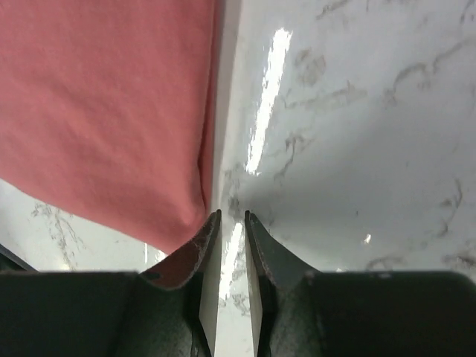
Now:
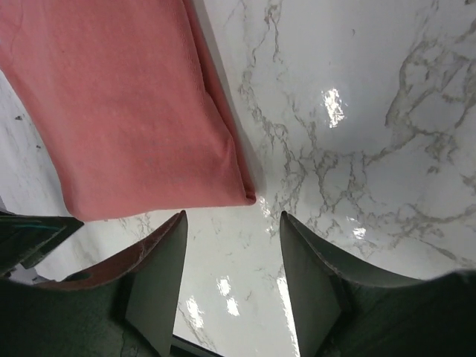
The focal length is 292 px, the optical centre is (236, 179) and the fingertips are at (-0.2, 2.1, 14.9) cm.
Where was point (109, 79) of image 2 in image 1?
[66, 62]
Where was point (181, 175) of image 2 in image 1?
[132, 217]
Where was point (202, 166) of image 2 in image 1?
[161, 222]
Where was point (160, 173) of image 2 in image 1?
[106, 199]
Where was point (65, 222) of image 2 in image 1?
out of view
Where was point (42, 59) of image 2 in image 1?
out of view
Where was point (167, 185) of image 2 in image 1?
[112, 217]
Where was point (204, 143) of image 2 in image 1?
[172, 201]
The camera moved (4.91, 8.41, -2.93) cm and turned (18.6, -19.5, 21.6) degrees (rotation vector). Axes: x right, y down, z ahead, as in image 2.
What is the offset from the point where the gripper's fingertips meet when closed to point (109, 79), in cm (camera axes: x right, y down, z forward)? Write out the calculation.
Match in image 1: (66, 62)
Lens distortion: small
Without the rotation = (66, 62) rotated by (-18.6, 19.5, -21.6) degrees = (175, 210)
Parallax in y = 210 - 79 = 131 px
Pixels from centre = 210 - 179 = 31 px
Depth = (focal length * move down - pixels from centre * move ahead) / parallax = (292 * 8.41 - 31 * (-2.93)) / 131 = (2455.72 - (-90.83)) / 131 = 2546.55 / 131 = 19.4 cm
Right of the camera: about -8.6 cm
Down from the camera: about -6.8 cm
From the fingertips = (right, down, depth) - fingertips = (-8.6, -6.8, 19.4) - (-0.2, 2.1, 14.9) = (-8.4, -8.9, 4.5) cm
Between the fingers? no
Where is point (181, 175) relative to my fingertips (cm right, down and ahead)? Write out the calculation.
Match in image 1: (132, 217)
Lens distortion: small
Without the rotation = (132, 217) rotated by (-18.6, 19.5, -21.6) degrees = (269, 336)
Parallax in y = 336 - 175 = 161 px
Pixels from centre = 336 - 179 = 157 px
Depth = (focal length * move down - pixels from centre * move ahead) / parallax = (292 * 8.41 - 157 * (-2.93)) / 161 = (2455.72 - (-460.01)) / 161 = 2915.73 / 161 = 18.1 cm
Right of the camera = (x - centre x) * depth / focal length = (181 - 236) * 18.1 / 292 = -3.4 cm
Down from the camera = (y - centre y) * depth / focal length = (175 - 179) * 18.1 / 292 = -0.2 cm
From the fingertips = (right, down, depth) - fingertips = (-3.4, -0.2, 18.1) - (-0.2, 2.1, 14.9) = (-3.2, -2.3, 3.2) cm
Between the fingers? no
